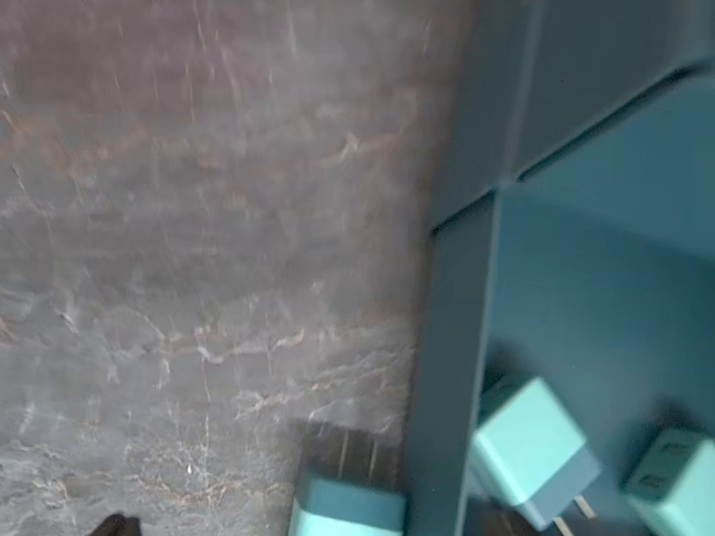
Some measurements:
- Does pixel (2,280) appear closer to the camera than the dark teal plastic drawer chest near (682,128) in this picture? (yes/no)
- No.
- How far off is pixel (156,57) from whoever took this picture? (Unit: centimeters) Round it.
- 23 cm.
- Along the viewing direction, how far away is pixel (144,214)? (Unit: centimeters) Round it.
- 22 cm.
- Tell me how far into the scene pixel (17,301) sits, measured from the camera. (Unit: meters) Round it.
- 0.20 m.
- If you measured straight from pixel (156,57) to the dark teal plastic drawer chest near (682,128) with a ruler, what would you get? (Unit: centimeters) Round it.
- 21 cm.
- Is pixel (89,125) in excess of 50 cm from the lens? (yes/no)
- No.
